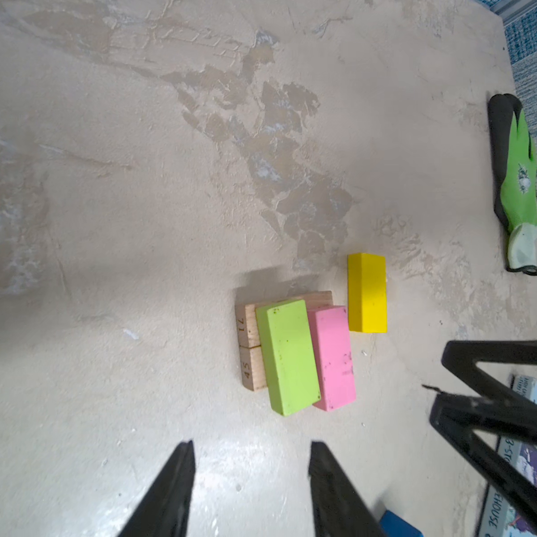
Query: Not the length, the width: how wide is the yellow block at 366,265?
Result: 3.3 centimetres
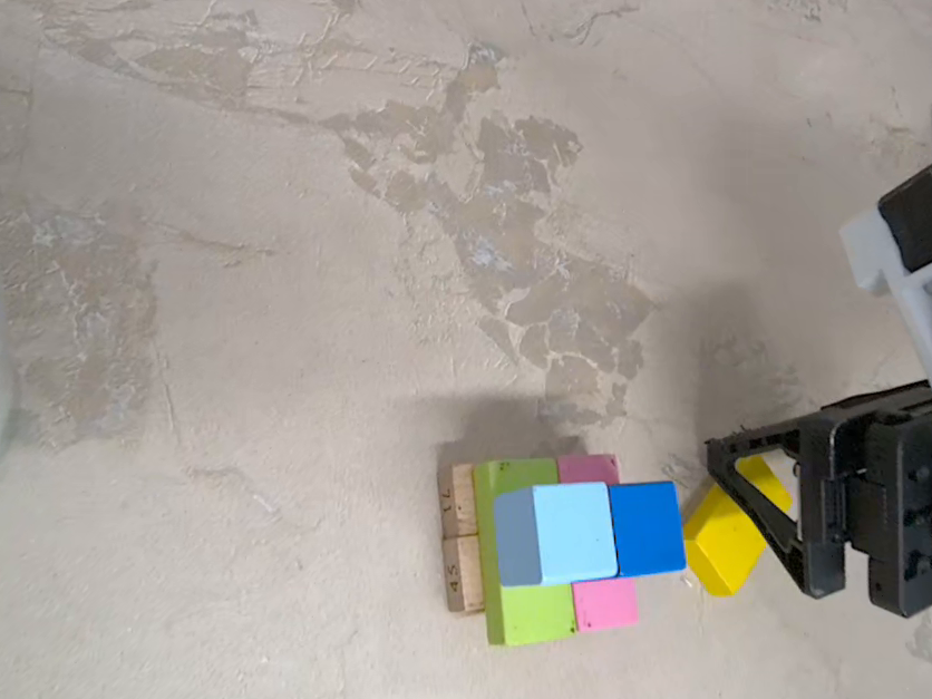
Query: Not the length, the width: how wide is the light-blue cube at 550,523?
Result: 4.0 centimetres
